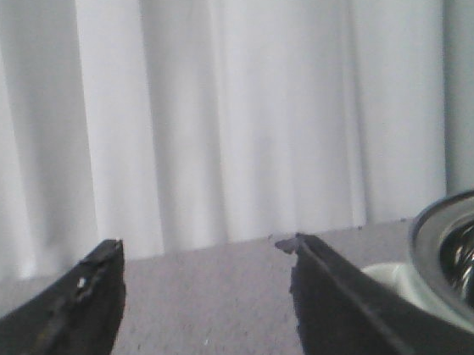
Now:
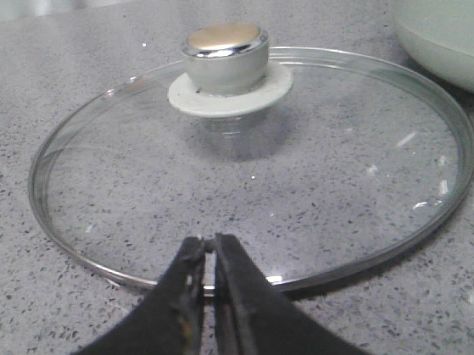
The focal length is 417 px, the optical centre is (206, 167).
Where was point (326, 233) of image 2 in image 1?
out of view
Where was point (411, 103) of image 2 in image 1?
out of view
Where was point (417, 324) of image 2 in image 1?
out of view
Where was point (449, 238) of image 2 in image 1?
out of view
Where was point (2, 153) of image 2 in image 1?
out of view
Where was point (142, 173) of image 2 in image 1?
out of view
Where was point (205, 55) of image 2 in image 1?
out of view
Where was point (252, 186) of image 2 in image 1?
out of view
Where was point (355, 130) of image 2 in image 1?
out of view
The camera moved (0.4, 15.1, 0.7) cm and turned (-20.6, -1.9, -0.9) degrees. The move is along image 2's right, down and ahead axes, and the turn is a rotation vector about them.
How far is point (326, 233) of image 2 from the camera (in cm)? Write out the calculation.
Match in image 1: out of view, so can't triangulate
Estimated depth ≈ 18.0 cm
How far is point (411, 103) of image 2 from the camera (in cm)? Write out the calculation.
Match in image 1: out of view, so can't triangulate
Estimated depth ≈ 25.8 cm
